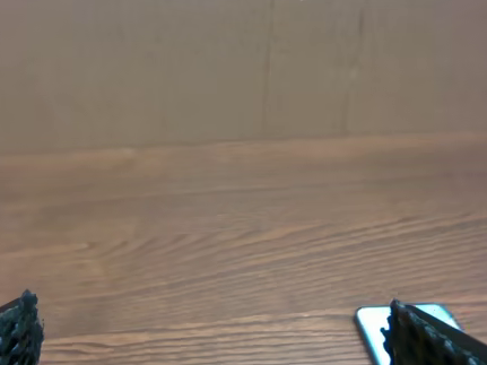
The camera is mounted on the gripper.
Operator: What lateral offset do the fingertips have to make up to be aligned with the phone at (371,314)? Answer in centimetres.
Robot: Roughly 12.6 centimetres to the right.
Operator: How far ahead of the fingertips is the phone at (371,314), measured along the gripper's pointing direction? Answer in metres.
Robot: Approx. 0.154 metres.
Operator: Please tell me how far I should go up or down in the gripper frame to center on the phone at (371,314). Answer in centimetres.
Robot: Shift 15.2 centimetres down.
